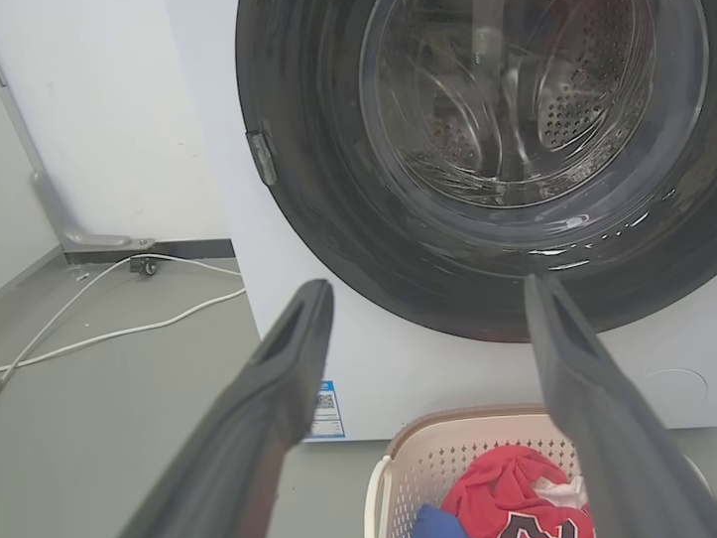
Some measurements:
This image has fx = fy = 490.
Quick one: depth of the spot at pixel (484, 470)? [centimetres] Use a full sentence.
The spot at pixel (484, 470) sits 55.2 centimetres from the camera.
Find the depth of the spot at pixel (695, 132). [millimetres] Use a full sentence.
The camera is separated from the spot at pixel (695, 132) by 382 millimetres.
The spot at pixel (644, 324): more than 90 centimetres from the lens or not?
no
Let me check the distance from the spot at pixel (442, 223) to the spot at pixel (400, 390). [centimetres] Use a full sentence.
Measured point to point, the spot at pixel (442, 223) and the spot at pixel (400, 390) are 23.5 centimetres apart.
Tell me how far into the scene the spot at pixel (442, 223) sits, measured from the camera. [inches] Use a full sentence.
From where the picture was taken, the spot at pixel (442, 223) is about 19.7 inches away.
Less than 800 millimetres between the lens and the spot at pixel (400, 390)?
yes
